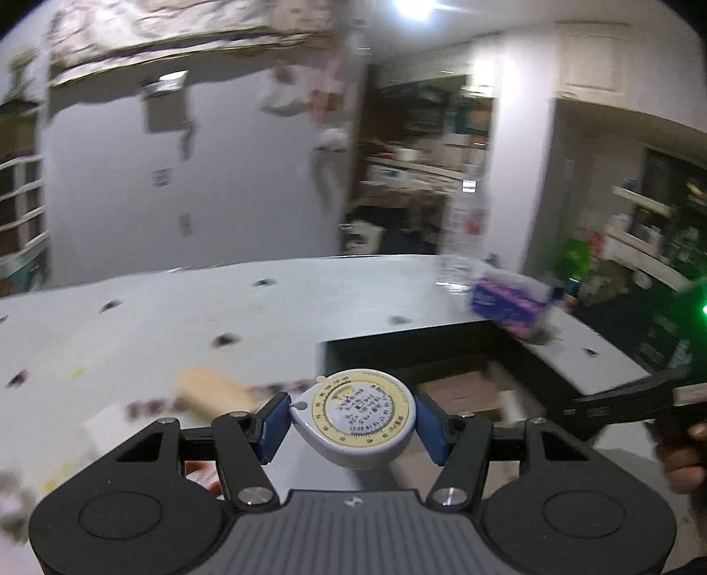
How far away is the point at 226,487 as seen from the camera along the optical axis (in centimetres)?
6.4

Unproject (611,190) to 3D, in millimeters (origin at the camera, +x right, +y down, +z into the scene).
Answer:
(1578, -803, 1425)

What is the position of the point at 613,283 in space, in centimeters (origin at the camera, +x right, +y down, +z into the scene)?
(127.1, -19.0, 122.6)

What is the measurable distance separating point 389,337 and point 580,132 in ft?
6.672

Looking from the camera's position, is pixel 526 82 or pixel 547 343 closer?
pixel 547 343

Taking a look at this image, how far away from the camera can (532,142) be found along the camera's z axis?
1.410 metres

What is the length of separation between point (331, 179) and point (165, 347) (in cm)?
96.6

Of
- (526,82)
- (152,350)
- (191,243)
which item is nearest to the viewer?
(152,350)

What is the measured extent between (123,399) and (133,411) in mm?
23

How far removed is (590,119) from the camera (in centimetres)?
119.4

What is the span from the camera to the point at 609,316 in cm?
126.3

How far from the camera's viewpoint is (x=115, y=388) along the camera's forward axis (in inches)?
10.70

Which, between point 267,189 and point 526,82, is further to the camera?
point 526,82

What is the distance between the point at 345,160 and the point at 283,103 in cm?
31.5

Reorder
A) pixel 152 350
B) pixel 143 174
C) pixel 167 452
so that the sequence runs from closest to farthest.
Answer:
pixel 167 452 < pixel 152 350 < pixel 143 174

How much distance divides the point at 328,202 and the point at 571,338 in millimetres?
962

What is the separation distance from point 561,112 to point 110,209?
213.3 cm

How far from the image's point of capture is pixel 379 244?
1.206 m

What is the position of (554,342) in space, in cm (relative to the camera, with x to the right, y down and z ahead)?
(31.7, 3.1, 44.8)

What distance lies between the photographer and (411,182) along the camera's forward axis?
2492 mm

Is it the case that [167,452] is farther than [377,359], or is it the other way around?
[377,359]

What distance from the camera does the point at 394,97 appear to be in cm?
257.7

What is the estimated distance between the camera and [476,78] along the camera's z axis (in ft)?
5.341
